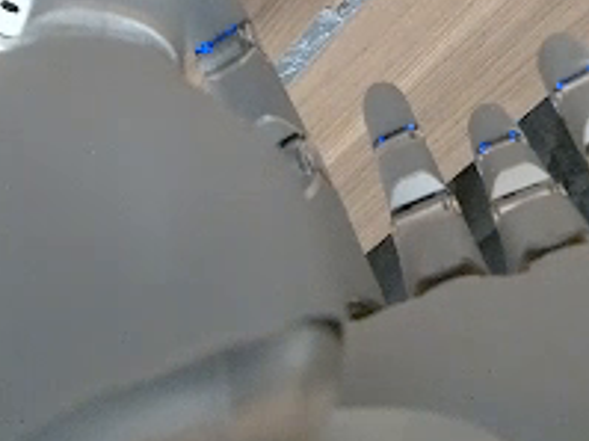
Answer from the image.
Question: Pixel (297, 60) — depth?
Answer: 30.7 centimeters

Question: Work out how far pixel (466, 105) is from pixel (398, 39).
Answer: 11.8 centimeters

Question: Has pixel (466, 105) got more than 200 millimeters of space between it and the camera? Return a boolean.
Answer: true

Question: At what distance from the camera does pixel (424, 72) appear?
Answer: 37.1 centimeters

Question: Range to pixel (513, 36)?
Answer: 38.2 centimeters

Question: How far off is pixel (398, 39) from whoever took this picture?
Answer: 33.0 centimeters

